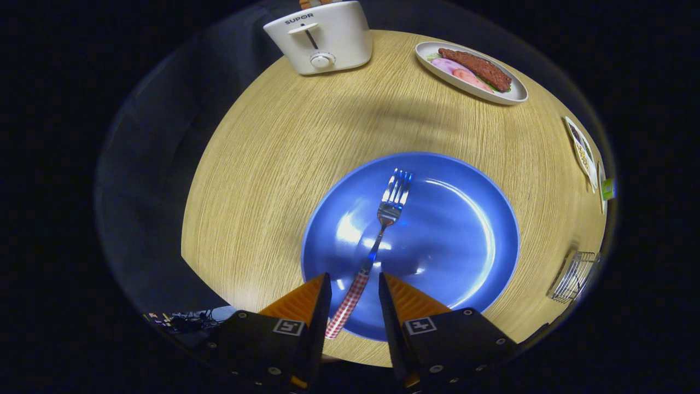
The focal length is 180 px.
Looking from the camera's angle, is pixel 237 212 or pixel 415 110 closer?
pixel 415 110

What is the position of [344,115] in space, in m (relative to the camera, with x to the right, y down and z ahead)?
(-0.012, -0.121, 0.190)

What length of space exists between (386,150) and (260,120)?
7.77 inches

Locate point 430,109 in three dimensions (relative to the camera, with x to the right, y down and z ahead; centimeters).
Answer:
(8.9, -12.9, 17.2)

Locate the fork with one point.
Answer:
[377, 241]

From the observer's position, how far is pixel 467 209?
14.4 centimetres

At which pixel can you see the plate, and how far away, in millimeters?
(464, 241), 143 millimeters

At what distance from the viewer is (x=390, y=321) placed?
80mm

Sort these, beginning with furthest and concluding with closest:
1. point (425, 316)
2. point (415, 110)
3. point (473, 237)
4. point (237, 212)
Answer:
point (237, 212)
point (415, 110)
point (473, 237)
point (425, 316)

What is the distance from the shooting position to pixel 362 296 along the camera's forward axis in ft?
0.51

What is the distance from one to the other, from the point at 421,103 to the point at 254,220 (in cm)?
26.4

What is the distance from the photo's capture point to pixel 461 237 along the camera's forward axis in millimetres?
144

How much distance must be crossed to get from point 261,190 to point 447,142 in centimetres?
22.4

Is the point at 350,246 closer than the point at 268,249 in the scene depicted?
Yes

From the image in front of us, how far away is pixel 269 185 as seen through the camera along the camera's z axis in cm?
19.7

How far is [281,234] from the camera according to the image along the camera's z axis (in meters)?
0.19

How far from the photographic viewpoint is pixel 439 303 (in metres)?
0.09

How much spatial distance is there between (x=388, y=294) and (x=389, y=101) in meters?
0.23

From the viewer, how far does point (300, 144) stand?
7.70 inches
